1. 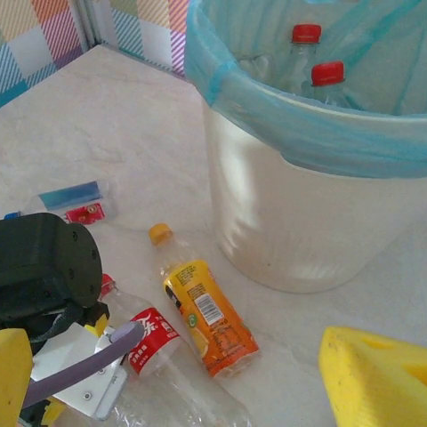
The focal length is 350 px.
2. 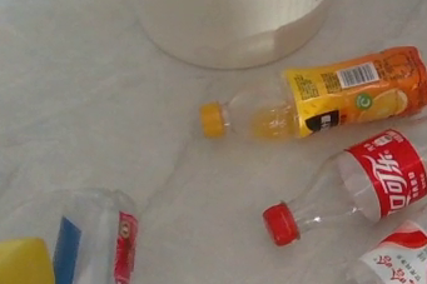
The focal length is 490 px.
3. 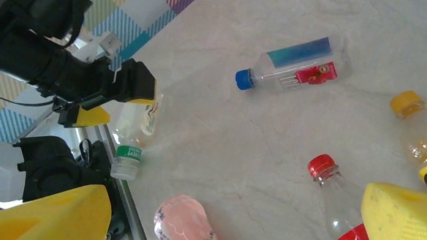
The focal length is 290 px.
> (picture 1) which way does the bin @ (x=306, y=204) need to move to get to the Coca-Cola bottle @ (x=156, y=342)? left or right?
Left.
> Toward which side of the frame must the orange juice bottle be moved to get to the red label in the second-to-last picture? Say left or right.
Right.
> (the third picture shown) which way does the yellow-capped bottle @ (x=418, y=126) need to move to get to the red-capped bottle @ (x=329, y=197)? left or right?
Left.
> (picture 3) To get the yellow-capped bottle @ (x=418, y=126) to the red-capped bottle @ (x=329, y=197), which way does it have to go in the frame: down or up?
Down.
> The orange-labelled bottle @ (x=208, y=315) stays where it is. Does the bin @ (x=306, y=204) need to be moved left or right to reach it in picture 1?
Left.
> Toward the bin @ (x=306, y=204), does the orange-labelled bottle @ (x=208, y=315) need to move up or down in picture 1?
Up.
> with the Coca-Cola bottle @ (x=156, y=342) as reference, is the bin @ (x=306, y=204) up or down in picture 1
Up.
